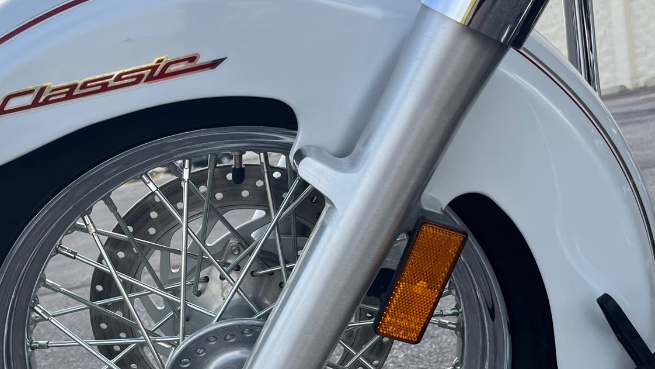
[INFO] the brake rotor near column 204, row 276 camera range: 127 centimetres
